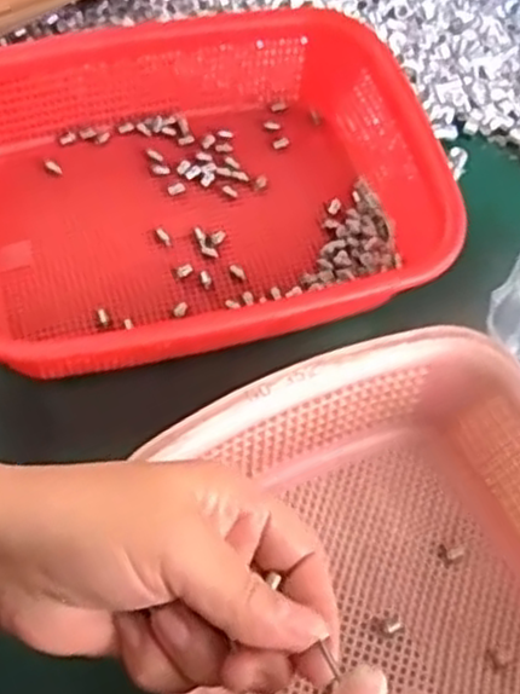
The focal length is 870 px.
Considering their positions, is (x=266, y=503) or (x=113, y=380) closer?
(x=266, y=503)

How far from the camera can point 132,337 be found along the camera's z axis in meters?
0.430

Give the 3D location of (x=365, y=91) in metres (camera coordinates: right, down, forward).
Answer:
(0.073, -0.176, 0.591)

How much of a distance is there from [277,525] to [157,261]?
0.803ft

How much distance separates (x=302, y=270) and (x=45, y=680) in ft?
0.878

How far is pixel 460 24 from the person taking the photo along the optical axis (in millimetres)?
648

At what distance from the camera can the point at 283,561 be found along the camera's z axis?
314 mm

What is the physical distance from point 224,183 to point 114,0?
0.606 ft

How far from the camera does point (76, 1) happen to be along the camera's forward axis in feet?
1.932

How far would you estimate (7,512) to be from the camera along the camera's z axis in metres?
0.284

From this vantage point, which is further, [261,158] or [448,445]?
[261,158]

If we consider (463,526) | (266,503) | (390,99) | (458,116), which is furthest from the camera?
(458,116)

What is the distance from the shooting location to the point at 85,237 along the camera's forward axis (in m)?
0.526

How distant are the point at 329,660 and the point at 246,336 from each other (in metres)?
0.240

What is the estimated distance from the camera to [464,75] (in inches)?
24.62

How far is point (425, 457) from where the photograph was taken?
18.84 inches

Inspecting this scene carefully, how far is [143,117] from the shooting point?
562mm

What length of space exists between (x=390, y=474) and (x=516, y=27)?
0.388 m

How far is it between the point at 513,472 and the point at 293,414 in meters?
0.119

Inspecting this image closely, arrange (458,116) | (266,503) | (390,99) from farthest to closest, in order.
(458,116), (390,99), (266,503)

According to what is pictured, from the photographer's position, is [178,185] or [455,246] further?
[178,185]

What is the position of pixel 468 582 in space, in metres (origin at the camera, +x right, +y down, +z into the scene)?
(0.106, 0.120, 0.455)

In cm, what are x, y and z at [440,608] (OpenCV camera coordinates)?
(9.1, 13.1, 44.9)
